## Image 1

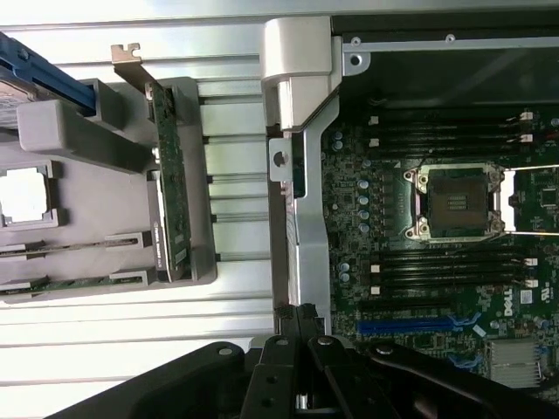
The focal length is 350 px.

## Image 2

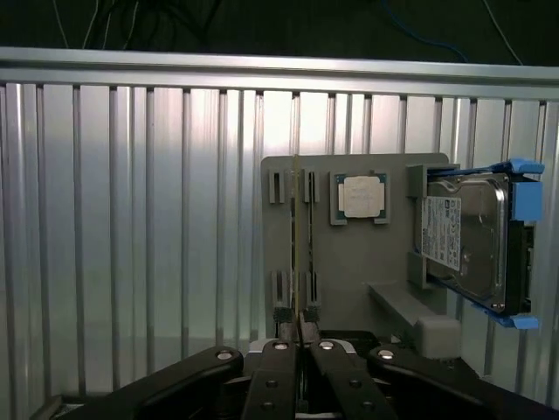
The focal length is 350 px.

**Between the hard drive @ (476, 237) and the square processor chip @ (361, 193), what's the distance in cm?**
around 12.6 centimetres

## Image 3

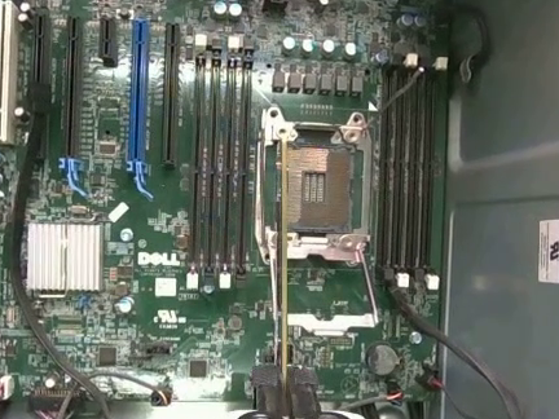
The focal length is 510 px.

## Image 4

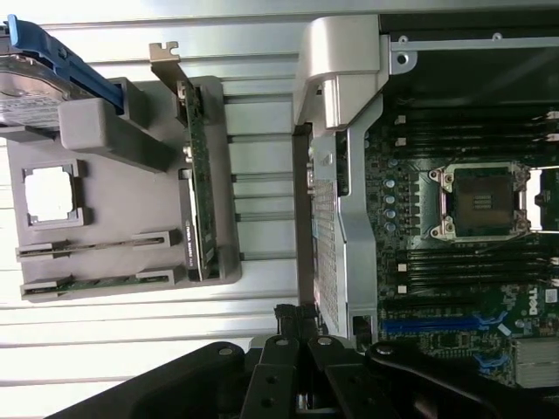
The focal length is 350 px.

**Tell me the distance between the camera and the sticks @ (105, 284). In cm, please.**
around 32.5 centimetres

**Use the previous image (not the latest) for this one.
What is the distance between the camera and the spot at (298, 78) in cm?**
around 33.7 centimetres

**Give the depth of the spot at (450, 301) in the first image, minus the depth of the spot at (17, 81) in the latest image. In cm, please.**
11.8 centimetres

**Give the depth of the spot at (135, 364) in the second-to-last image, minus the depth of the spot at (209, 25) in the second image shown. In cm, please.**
-89.7 centimetres

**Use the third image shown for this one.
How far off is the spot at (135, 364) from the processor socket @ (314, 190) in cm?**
around 16.3 centimetres

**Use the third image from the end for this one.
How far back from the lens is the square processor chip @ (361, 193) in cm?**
around 36.3 centimetres

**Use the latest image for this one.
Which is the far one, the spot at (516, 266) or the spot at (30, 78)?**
the spot at (516, 266)

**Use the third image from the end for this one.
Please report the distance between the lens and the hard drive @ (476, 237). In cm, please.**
around 26.2 centimetres

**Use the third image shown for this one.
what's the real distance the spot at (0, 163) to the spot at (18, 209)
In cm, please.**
around 3.3 centimetres

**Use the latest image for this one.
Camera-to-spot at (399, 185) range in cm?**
around 33.0 centimetres

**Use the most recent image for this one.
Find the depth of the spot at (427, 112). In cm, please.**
around 32.7 centimetres

